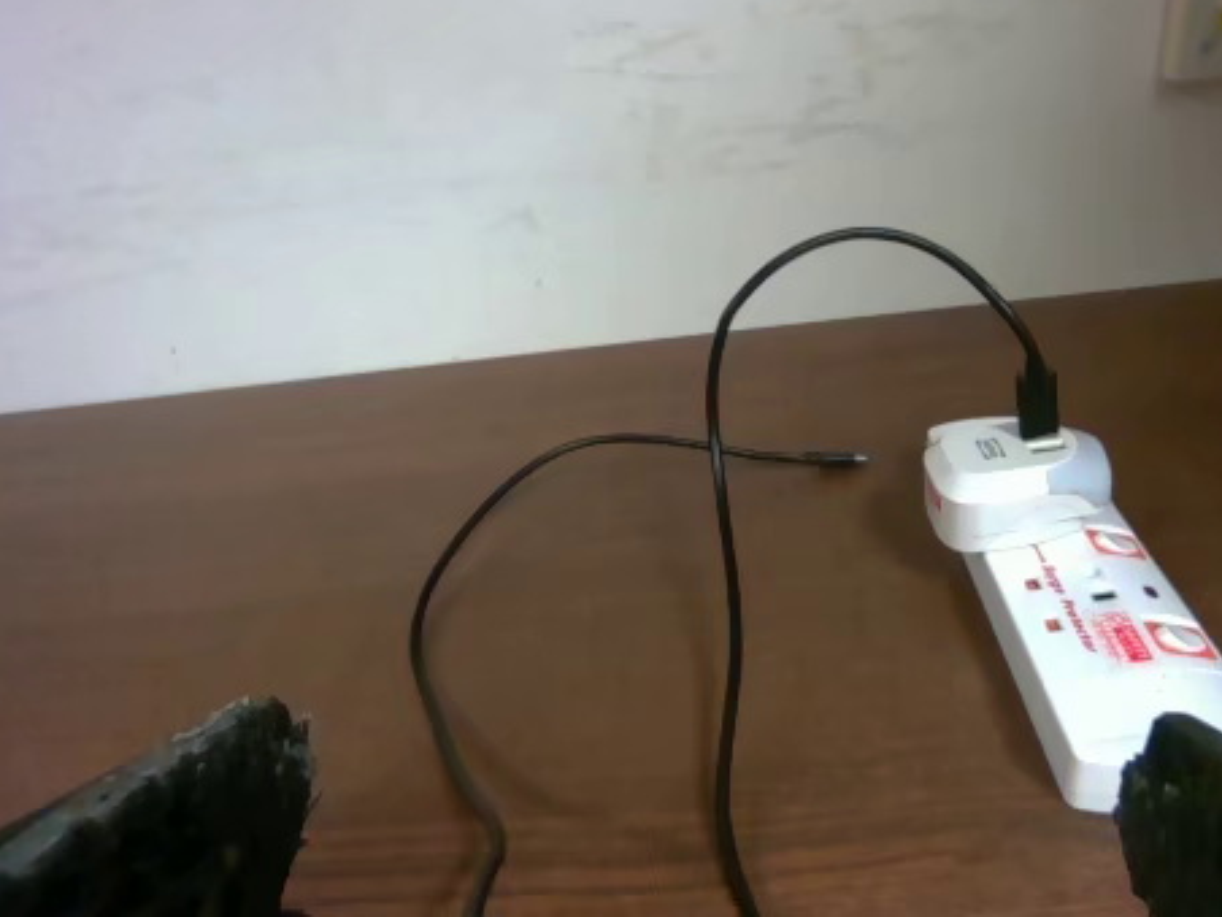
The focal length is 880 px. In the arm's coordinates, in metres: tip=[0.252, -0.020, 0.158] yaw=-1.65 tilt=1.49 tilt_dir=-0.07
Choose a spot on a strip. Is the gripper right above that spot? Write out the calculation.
Strip: pixel (1112, 631)
Spot straight below the gripper: below the picture
Gap right in the picture ≈ 0.118 m
Gap up in the picture ≈ 0.168 m
Picture right, in the arm's axes = (cos(yaw), sin(yaw)) = (cos(-1.65), sin(-1.65)) = (-0.079, -0.997)
Picture up, in the arm's axes = (-sin(yaw), cos(yaw)) = (0.997, -0.079)
Move = gap right * picture right + gap up * picture up = 0.118 * (-0.079, -0.997) + 0.168 * (0.997, -0.079) = (0.158, -0.131) m
New position = tip + move = (0.252, -0.020) + (0.158, -0.131) = (0.410, -0.151) m
Length of the move = sqrt(0.158^2 + (-0.131)^2) = 0.205 m
Lined up (within 0.02 m)? 0.205 >= 0.02, so no
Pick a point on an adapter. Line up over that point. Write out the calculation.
Adapter: pixel (1004, 474)
Spot straight below the gripper: below the picture
Gap right in the picture ≈ 0.094 m
Gap up in the picture ≈ 0.225 m
Picture right, in the arm's axes = (cos(yaw), sin(yaw)) = (cos(-1.65), sin(-1.65)) = (-0.079, -0.997)
Picture up, in the arm's axes = (-sin(yaw), cos(yaw)) = (0.997, -0.079)
Move = gap right * picture right + gap up * picture up = 0.094 * (-0.079, -0.997) + 0.225 * (0.997, -0.079) = (0.217, -0.111) m
New position = tip + move = (0.252, -0.020) + (0.217, -0.111) = (0.469, -0.131) m
Length of the move = sqrt(0.217^2 + (-0.111)^2) = 0.244 m
Lined up to begin with (within 0.02 m)? 0.244 >= 0.02, so no
